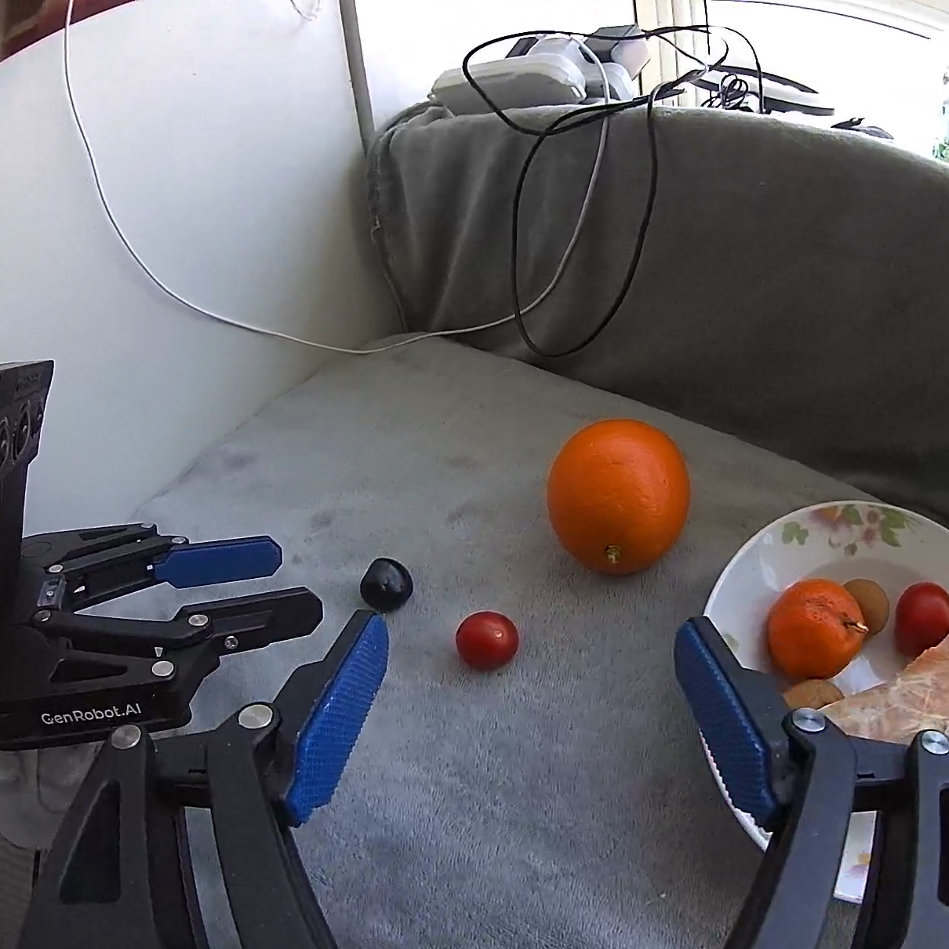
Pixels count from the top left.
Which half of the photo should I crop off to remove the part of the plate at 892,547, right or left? right
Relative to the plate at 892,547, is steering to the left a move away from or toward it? away from
